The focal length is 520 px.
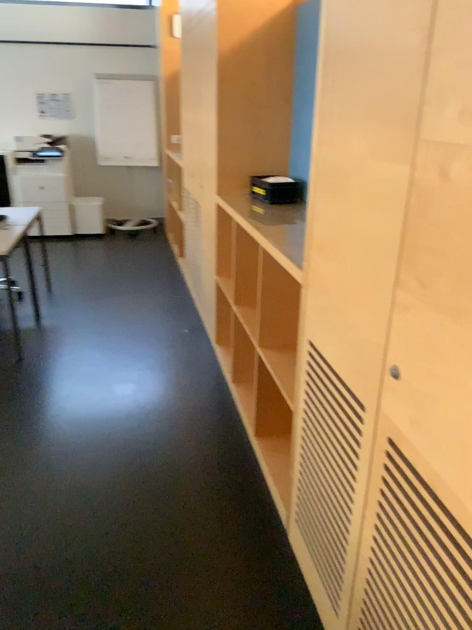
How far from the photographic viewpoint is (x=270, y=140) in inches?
123

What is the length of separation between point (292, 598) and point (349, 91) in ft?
5.29

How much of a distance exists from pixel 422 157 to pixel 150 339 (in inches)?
116

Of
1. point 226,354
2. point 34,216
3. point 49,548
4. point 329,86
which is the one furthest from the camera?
point 34,216

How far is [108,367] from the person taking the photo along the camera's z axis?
332 centimetres

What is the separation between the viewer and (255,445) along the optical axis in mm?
2521

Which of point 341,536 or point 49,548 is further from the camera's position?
point 49,548

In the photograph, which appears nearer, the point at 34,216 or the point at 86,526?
the point at 86,526

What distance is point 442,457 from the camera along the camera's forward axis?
3.22ft

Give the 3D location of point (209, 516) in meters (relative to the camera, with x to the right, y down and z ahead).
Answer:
(-0.11, 0.85, 2.14)

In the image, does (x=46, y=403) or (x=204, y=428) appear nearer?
(x=204, y=428)

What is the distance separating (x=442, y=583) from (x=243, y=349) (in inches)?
76.7

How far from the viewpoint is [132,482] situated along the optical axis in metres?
2.33

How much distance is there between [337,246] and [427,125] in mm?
518

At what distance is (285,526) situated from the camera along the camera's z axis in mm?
2070

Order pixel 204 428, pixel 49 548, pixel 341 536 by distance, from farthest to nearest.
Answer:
pixel 204 428 > pixel 49 548 > pixel 341 536

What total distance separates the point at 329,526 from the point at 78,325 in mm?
2766

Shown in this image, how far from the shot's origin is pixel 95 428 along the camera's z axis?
8.88 feet

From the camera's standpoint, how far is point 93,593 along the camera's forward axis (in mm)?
1800

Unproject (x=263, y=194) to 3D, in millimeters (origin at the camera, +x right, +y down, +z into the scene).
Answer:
(152, -614, 2826)

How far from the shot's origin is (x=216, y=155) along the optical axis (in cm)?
308

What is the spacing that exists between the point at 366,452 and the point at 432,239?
0.58m

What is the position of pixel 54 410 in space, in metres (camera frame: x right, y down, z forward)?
(-0.99, 0.56, 2.85)
